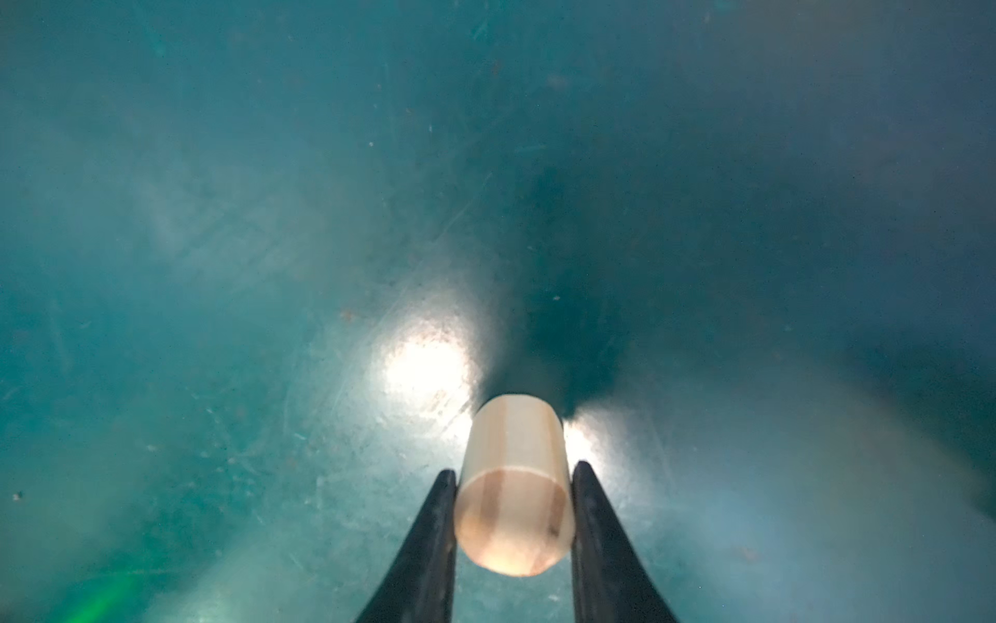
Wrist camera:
**Distance of the tan cylinder from the lens?
[A] 79 millimetres
[B] 323 millimetres
[C] 160 millimetres**
[A]

**Could you tell me the width of the tan cylinder?
[A] 86 millimetres
[B] 15 millimetres
[C] 47 millimetres
[D] 26 millimetres**
[D]

